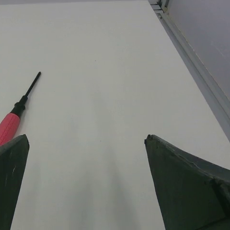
Compute the lateral displacement of the screwdriver seen at (12, 117) from the center of the fingertips.
10.4 cm to the left, approximately.
Forward distance along the tool axis, fingertips to the screwdriver seen at (12, 117)?
Around 9.7 cm forward.
